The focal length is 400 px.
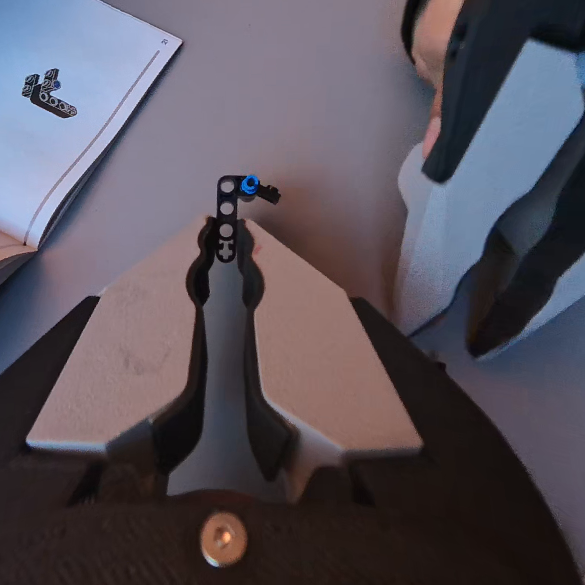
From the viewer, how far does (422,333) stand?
17.8 cm

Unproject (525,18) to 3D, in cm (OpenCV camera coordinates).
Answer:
(5.6, -6.9, 10.6)

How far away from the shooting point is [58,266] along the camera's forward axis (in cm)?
14.3

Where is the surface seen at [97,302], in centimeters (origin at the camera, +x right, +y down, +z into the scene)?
(-4.6, 0.2, 8.7)

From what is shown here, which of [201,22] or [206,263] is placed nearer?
[206,263]

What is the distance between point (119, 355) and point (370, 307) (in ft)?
0.185

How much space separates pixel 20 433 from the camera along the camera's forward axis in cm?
6.1

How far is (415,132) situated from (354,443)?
17.2cm

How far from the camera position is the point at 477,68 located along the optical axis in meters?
0.110

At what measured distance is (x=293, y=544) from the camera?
0.053 m

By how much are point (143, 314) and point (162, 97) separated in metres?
0.128

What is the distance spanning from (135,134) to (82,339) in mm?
118

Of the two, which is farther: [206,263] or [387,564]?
[206,263]

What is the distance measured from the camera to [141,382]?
7.2cm

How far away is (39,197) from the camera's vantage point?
0.142 m

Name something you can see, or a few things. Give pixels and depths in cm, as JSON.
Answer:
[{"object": "blue pin", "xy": [250, 184], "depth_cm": 13.8}, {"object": "black L-shaped beam", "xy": [227, 205], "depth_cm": 14.2}]

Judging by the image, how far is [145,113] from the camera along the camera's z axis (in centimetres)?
16.5
